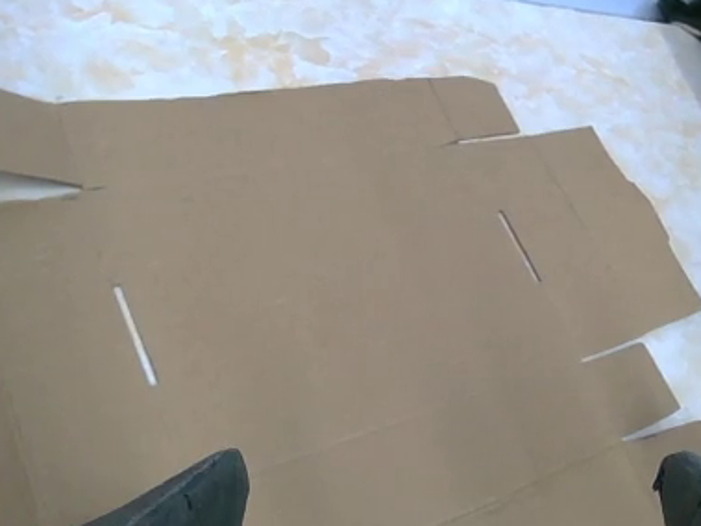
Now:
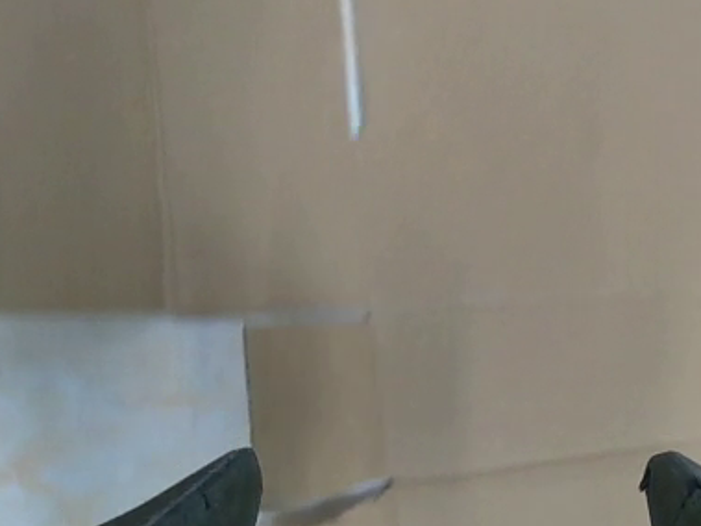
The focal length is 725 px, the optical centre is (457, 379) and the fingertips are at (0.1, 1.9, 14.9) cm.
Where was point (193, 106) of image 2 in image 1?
[35, 400]
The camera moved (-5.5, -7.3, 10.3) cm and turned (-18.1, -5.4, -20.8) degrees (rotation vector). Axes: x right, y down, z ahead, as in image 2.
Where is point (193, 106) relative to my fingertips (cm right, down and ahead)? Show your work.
In image 1: (35, 400)
Lens distortion: small
Corrected for the turn = (35, 400) rotated by (18.1, 5.4, 20.8) degrees = (156, 28)
Shift in y = 28 - 106 = -78 px
Pixels from centre = 28 - 379 = -351 px
Depth = (focal length * move down - pixels from centre * move ahead) / shift = (725 * (-7.3) - (-351) * 10.3) / (-78) = (-5292.5 - (-3615.3)) / (-78) = -1677.2 / (-78) = 21.5 cm
Right of the camera = (x - centre x) * depth / focal length = (193 - 457) * 21.5 / 725 = -7.8 cm
Down from the camera = (y - centre y) * depth / focal length = (106 - 379) * 21.5 / 725 = -8.1 cm
Offset = (right, down, depth) - fingertips = (-7.8, -8.1, 21.5) - (0.1, 1.9, 14.9) = (-7.9, -10.0, 6.6) cm
Would closing now pinch that exact spot? no
